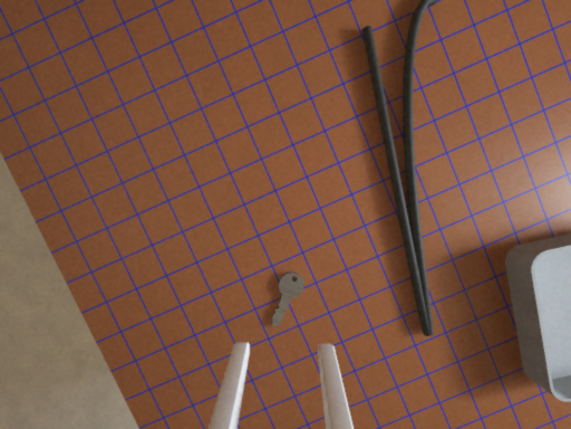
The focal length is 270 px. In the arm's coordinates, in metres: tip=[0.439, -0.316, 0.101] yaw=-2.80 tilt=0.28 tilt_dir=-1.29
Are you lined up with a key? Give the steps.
Key: pixel (288, 293)
Spot straight below the gripper: (284, 280)
Error right in the picture ≈ 0.003 m
Error up in the picture ≈ -0.010 m
Picture right, in the arm's axes = (cos(yaw), sin(yaw)) = (cos(-2.80), sin(-2.80)) = (-0.942, -0.335)
Picture up, in the arm's axes = (-sin(yaw), cos(yaw)) = (0.335, -0.942)
Move = error right × picture right + error up × picture up = 0.003 × (-0.942, -0.335) + (-0.010) × (0.335, -0.942) = (-0.006, 0.008) m
Goal = tip + move = (0.439, -0.316) + (-0.006, 0.008) = (0.433, -0.308) m
Length of the move = √((-0.006)² + 0.008²) = 0.010 m
Lined up (within 0.02 m)? 0.010 < 0.02, so yes
